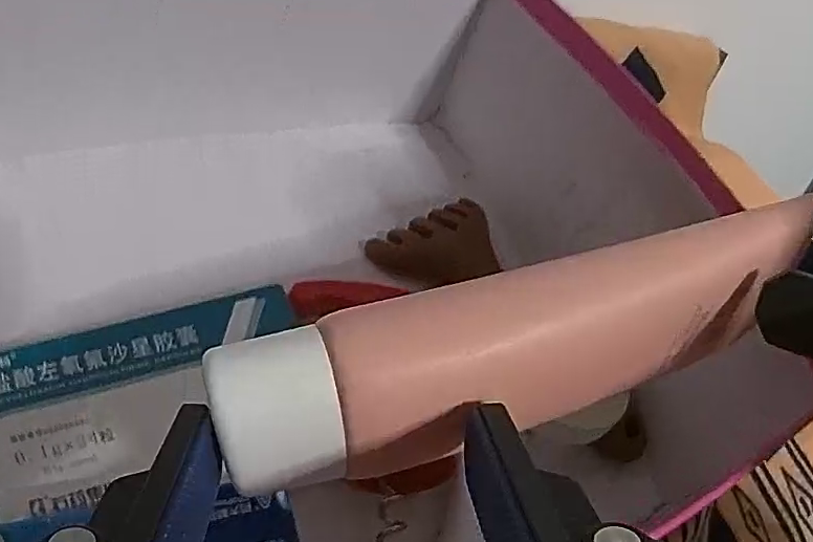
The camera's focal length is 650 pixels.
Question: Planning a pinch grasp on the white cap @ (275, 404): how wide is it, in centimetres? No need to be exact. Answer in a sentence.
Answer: The white cap @ (275, 404) has a width of 2 centimetres.

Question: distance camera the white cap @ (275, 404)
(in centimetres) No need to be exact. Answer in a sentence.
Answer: The estimated depth of the white cap @ (275, 404) from the camera is 11 centimetres.

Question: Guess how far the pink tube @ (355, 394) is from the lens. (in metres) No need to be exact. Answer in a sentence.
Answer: The camera sees the pink tube @ (355, 394) at a depth of 0.11 metres.

